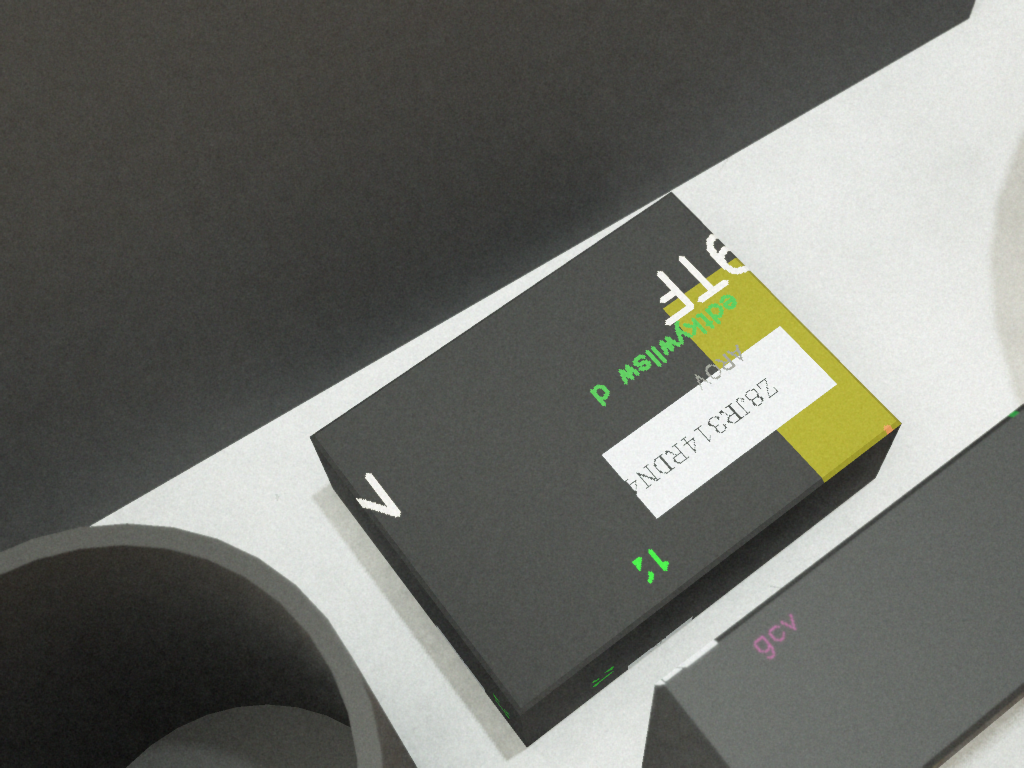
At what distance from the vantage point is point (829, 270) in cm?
29.6

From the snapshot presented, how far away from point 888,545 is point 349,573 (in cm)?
12.5

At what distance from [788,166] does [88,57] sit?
17.3 centimetres

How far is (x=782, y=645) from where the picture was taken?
6.82 inches

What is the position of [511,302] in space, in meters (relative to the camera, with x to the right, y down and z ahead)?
(0.000, -0.016, 0.265)

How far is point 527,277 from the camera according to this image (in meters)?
0.30

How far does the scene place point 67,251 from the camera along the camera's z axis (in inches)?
8.31

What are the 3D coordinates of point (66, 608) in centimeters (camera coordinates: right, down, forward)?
(-6.3, 3.2, 19.3)

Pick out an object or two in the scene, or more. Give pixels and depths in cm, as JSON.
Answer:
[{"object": "box", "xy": [603, 460], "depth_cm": 24.9}]

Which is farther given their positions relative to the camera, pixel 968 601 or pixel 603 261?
pixel 603 261

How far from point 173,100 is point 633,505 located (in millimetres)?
105

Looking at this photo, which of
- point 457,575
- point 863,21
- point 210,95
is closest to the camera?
point 210,95

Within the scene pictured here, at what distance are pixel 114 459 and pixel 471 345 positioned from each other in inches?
2.85

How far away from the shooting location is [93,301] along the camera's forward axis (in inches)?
8.81

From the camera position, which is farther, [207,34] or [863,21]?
[863,21]

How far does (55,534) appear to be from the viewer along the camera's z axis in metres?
0.18

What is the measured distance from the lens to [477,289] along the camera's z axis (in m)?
0.29

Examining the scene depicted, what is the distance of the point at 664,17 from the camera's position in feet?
0.83
